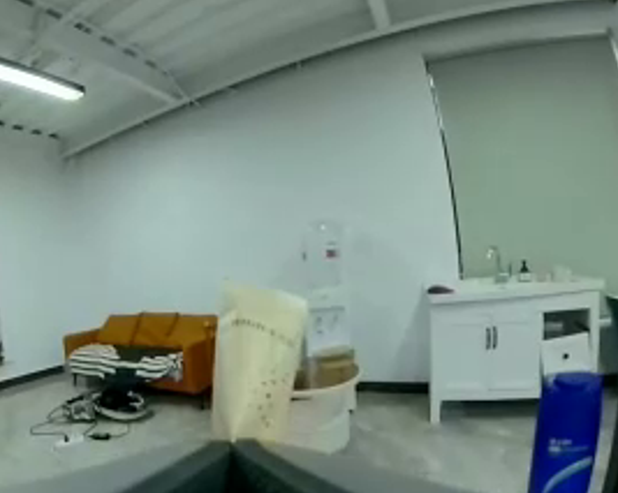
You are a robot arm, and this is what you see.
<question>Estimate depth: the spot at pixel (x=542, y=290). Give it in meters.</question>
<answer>1.947 m</answer>
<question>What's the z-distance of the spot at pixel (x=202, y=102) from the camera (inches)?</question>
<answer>130.7 in</answer>
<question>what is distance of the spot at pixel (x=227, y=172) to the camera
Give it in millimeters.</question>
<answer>3205 mm</answer>
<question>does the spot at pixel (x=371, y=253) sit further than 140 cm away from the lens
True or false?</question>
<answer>true</answer>
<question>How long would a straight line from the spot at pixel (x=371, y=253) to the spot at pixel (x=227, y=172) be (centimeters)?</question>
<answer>150.9 cm</answer>
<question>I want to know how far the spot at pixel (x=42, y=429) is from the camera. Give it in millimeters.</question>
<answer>1907 mm</answer>
